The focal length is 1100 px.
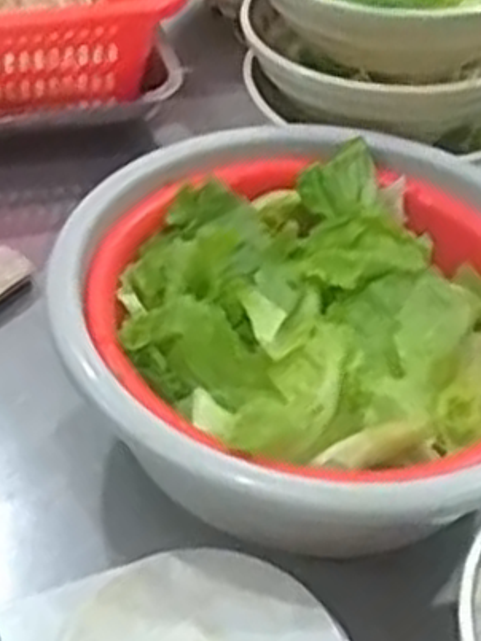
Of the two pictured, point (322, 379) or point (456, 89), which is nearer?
point (322, 379)

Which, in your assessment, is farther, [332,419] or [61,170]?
[61,170]

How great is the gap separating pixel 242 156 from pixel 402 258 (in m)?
0.126

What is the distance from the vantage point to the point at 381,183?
2.302 feet

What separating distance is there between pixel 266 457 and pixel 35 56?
0.427m

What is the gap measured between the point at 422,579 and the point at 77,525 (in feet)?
0.629

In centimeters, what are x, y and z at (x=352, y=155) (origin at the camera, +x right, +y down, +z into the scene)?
(6.9, -10.2, 68.7)

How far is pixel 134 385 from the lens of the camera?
1.905ft

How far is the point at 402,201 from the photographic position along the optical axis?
0.701 m

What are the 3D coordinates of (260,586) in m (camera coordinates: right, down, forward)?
(0.010, 0.134, 0.553)

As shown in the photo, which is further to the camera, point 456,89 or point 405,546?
point 456,89

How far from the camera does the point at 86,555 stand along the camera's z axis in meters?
0.599

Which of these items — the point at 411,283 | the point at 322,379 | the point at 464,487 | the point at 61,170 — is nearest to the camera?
the point at 464,487

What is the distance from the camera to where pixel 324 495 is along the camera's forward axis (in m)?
0.517

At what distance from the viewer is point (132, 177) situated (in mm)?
683

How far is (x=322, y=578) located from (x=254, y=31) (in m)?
0.408

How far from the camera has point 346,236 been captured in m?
0.676

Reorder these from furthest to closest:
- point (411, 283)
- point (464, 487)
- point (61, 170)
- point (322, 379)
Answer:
point (61, 170), point (411, 283), point (322, 379), point (464, 487)

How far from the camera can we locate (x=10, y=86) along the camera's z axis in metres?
0.841

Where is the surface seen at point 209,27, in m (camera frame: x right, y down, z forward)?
(-0.032, -0.293, 1.113)

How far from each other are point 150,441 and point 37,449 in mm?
138

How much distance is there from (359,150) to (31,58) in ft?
0.923

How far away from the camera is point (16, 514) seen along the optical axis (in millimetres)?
615
